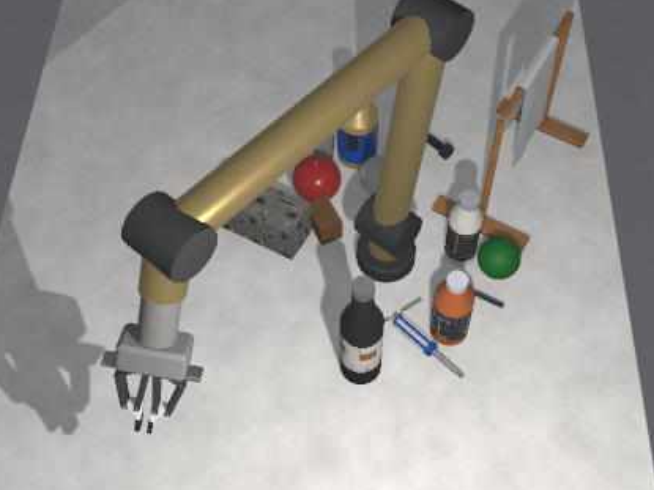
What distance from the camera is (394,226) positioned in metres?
1.435

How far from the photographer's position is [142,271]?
3.523 feet

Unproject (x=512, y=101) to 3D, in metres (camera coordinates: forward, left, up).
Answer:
(1.377, -0.262, 0.202)

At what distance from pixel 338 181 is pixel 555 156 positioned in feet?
1.252

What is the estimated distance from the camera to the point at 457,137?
168.7 centimetres

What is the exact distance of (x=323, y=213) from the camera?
1.553 meters

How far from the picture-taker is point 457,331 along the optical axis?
1438mm

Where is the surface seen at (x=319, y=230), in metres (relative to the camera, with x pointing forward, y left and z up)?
(1.547, 0.012, 0.023)

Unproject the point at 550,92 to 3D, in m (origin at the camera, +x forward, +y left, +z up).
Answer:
(1.618, -0.370, 0.253)

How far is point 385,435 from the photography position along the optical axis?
1400mm

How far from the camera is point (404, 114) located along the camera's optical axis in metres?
1.278

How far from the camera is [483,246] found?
1.505 metres

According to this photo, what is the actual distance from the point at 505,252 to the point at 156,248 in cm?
63.1

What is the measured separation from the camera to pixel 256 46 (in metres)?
1.808

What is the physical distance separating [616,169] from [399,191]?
53.18 inches
